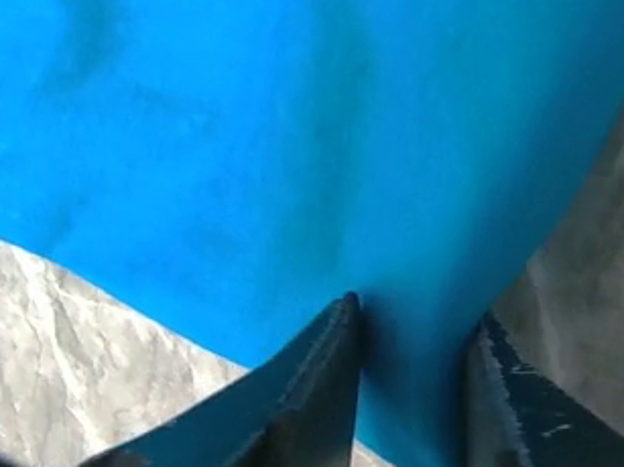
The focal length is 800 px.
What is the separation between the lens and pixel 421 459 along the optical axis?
0.152m

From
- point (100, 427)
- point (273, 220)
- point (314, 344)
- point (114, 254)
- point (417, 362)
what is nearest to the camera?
point (314, 344)

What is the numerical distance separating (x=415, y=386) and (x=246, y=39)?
7.8 cm

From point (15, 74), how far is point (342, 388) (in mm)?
125

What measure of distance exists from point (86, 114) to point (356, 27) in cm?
7.6

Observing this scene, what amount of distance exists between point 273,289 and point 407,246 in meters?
0.036

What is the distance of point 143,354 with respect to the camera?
205mm

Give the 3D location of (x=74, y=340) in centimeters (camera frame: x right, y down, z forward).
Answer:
(-6.1, 2.8, 21.9)

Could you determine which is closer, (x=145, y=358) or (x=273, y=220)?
(x=273, y=220)

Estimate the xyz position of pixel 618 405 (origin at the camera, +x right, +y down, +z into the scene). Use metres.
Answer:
(0.055, 0.031, 0.137)

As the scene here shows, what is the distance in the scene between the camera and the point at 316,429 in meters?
0.103

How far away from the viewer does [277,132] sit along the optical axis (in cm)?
16.4

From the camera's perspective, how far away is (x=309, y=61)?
157 mm

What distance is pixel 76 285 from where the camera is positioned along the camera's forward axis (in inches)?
8.49

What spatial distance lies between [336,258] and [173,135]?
0.159 feet

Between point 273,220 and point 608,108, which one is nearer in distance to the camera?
point 608,108

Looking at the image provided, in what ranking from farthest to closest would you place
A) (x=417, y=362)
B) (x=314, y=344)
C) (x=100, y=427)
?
(x=100, y=427)
(x=417, y=362)
(x=314, y=344)

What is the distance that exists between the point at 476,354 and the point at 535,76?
48 millimetres

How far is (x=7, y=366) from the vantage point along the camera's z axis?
0.237m

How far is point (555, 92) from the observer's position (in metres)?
0.129

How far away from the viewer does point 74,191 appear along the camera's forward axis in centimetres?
20.1

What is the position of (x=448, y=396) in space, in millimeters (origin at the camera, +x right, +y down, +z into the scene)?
(25, 30, 146)

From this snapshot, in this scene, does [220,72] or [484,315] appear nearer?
[484,315]
